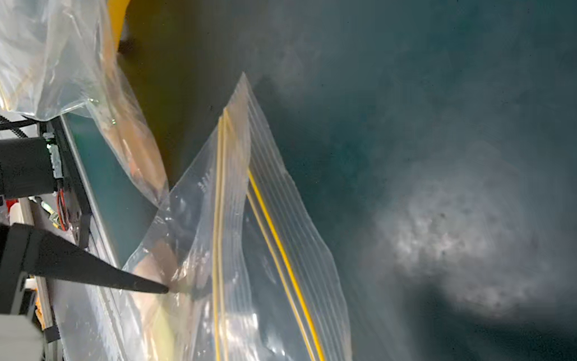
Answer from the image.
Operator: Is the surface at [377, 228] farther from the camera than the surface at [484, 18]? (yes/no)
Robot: Yes.
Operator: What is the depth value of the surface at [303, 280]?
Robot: Approx. 13.3cm.
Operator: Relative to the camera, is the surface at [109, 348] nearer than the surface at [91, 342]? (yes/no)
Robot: Yes.
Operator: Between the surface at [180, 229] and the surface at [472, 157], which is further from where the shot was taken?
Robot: The surface at [180, 229].
